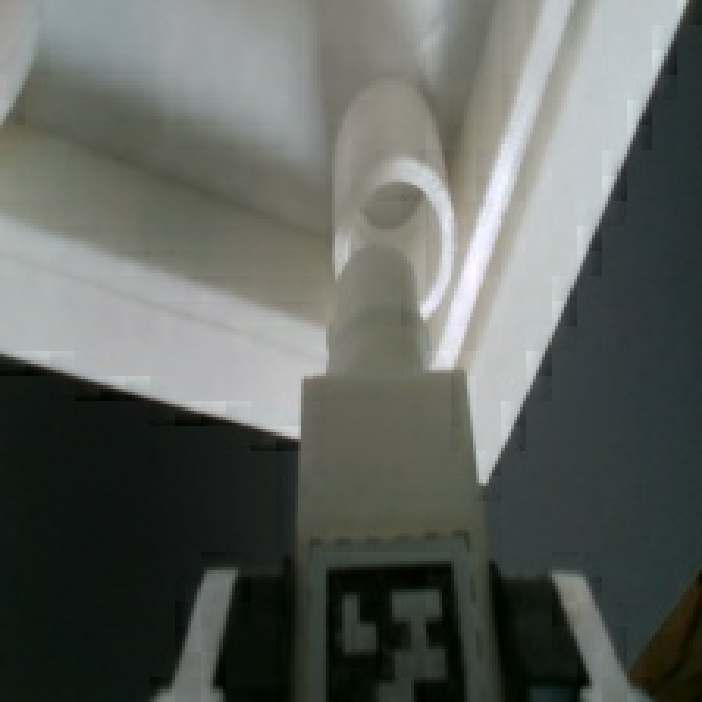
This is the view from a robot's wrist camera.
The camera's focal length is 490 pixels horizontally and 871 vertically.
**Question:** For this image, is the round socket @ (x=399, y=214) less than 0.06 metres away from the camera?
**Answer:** no

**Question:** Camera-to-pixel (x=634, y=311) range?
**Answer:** The camera sees pixel (x=634, y=311) at a depth of 0.183 metres.

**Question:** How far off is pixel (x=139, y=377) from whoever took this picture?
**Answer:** From the lens, pixel (x=139, y=377) is about 0.149 metres away.

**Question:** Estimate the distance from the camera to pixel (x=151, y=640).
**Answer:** The camera sees pixel (x=151, y=640) at a depth of 0.244 metres.

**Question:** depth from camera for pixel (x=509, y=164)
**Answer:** From where the picture was taken, pixel (x=509, y=164) is about 0.129 metres away.

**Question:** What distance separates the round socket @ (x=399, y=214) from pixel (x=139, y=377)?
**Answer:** The 3D distance between the round socket @ (x=399, y=214) and pixel (x=139, y=377) comes to 0.085 metres.

